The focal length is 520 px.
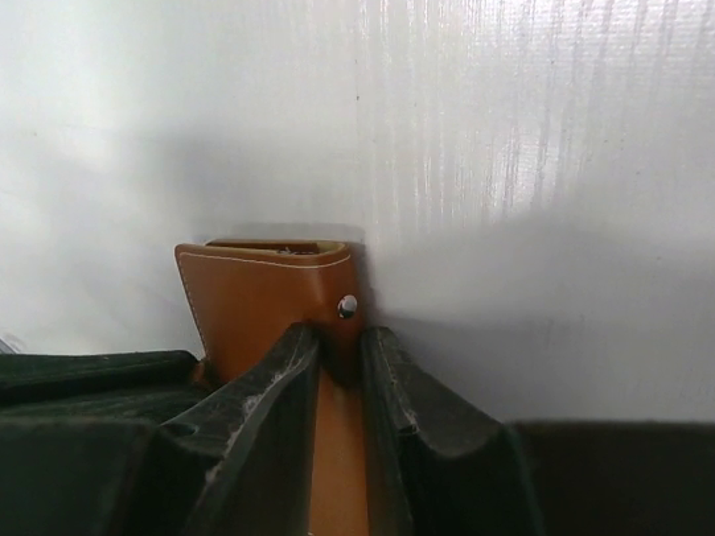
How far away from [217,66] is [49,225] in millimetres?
178

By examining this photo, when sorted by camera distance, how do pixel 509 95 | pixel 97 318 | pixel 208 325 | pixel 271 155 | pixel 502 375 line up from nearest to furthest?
1. pixel 509 95
2. pixel 502 375
3. pixel 271 155
4. pixel 208 325
5. pixel 97 318

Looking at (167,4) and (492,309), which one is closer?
(492,309)

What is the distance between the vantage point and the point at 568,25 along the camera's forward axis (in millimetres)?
93

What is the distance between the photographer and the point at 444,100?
0.368 ft

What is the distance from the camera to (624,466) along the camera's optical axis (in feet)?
0.099

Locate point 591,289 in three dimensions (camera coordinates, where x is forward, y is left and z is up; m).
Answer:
(0.106, -0.049, -0.005)

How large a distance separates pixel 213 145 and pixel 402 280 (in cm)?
7.8

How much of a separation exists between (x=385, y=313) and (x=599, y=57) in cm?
8.1

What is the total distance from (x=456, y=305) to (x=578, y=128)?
50 millimetres

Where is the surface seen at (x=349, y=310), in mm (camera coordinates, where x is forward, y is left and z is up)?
(138, 2, -12)

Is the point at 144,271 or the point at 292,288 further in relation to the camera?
the point at 144,271

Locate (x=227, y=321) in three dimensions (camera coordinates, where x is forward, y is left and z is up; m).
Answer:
(0.168, 0.042, -0.018)

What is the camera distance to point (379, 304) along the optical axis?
0.472 feet

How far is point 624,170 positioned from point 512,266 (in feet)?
0.101

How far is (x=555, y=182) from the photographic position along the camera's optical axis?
4.08 inches

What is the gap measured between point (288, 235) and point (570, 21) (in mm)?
95

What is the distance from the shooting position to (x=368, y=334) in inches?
5.14

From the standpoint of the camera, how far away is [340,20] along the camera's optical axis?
0.399ft

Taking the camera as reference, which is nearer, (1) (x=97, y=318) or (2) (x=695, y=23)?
(2) (x=695, y=23)

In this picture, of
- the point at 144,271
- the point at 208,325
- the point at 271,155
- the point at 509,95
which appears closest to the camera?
the point at 509,95

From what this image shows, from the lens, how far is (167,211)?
19.5cm

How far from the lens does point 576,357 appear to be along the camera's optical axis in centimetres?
11.3
